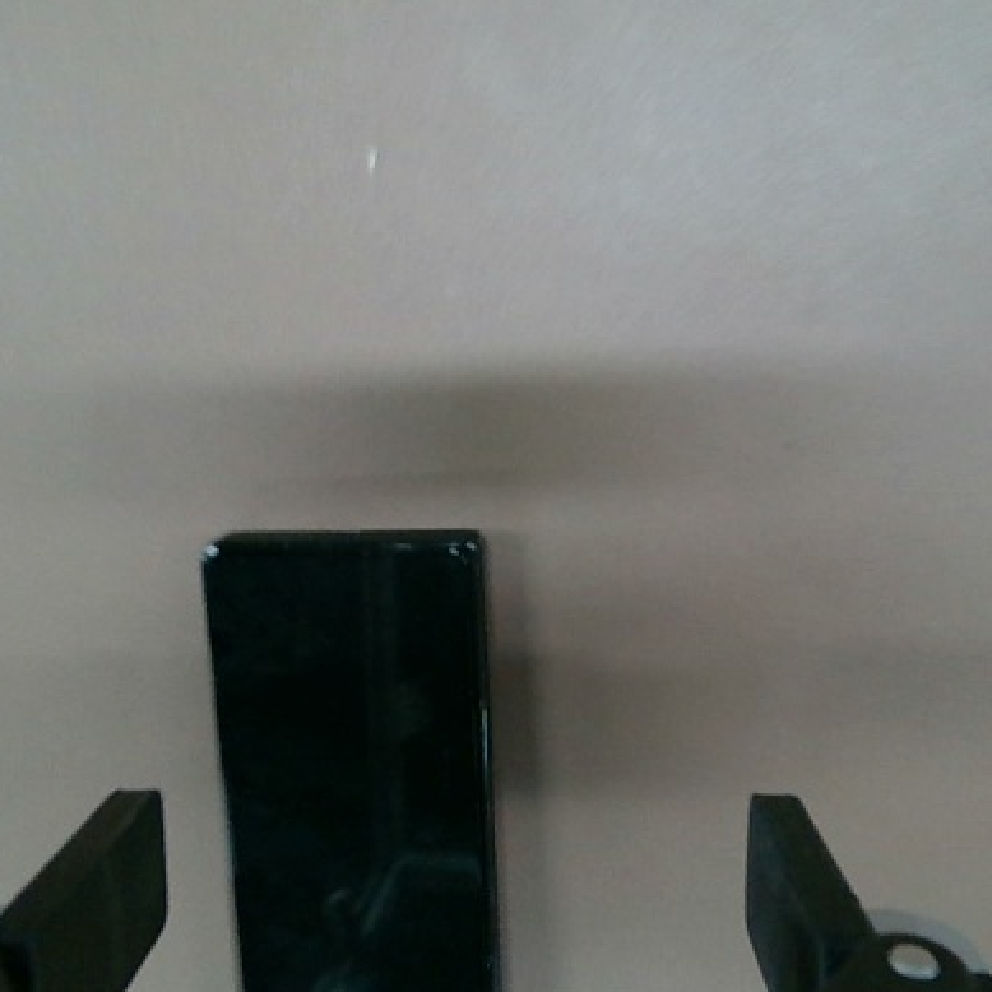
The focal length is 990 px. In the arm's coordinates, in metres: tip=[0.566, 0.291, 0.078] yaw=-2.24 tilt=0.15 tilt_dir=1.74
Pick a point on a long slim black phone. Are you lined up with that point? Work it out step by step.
Long slim black phone: pixel (363, 768)
Spot straight below the gripper: (515, 622)
Error right in the image: about -0.035 m
Error up in the image: about -0.032 m
Image right, in the arm's axes = (cos(yaw), sin(yaw)) = (cos(-2.24), sin(-2.24)) = (-0.620, -0.784)
Image up, in the arm's axes = (-sin(yaw), cos(yaw)) = (0.784, -0.620)
Move = error right * image right + error up * image up = -0.035 * (-0.620, -0.784) + (-0.032) * (0.784, -0.620) = (-0.003, 0.047) m
New position = tip + move = (0.566, 0.291) + (-0.003, 0.047) = (0.563, 0.338) m
Distance to move = sqrt((-0.003)^2 + 0.047^2) = 0.047 m
Lined up (within 0.02 m)? 0.047 >= 0.02, so no
